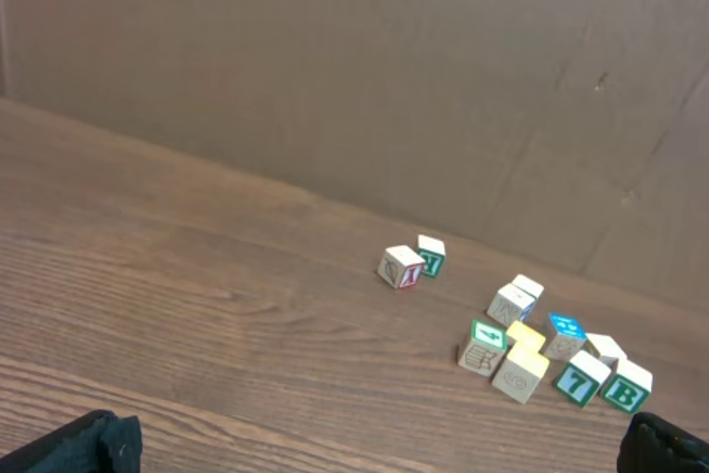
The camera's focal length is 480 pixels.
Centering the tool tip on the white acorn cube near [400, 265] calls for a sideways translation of 38 millimeters right.
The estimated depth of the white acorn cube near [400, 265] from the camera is 466 millimeters.
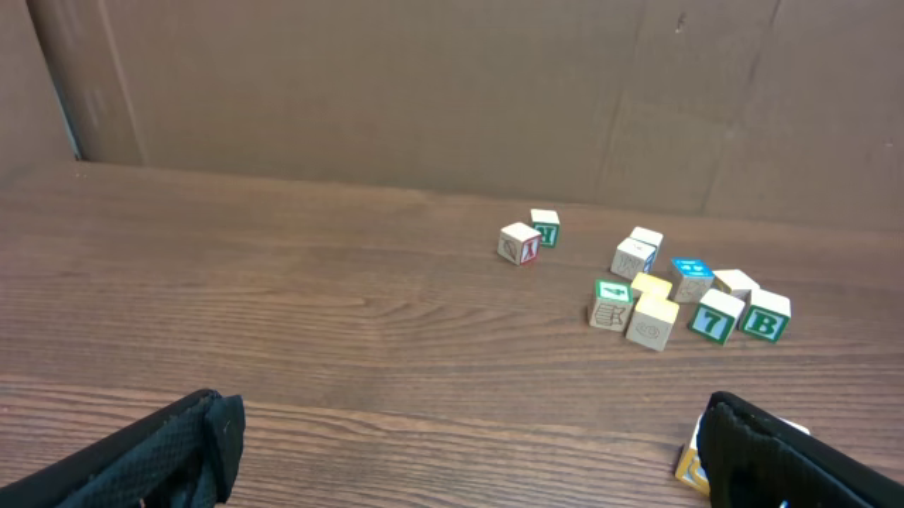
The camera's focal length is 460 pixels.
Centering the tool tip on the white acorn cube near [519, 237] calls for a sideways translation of 65 millimeters right.
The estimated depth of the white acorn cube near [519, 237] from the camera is 460 millimeters.
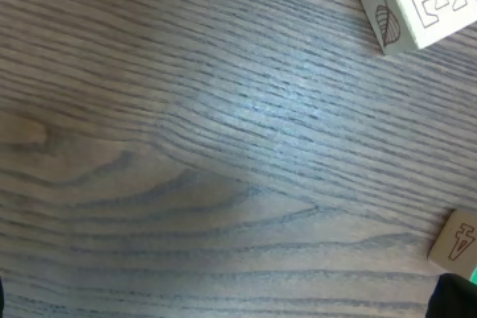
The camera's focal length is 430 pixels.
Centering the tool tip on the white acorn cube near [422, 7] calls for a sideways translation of 91 millimeters right.
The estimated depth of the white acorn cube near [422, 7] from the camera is 172 millimeters.
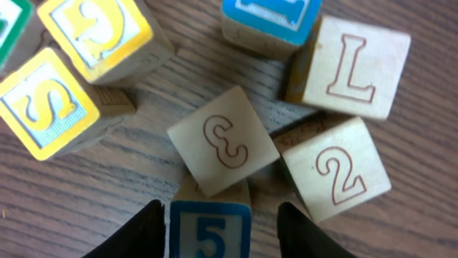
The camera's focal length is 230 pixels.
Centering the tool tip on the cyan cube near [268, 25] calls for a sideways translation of 14 millimeters right.
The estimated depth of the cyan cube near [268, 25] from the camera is 76 millimeters.
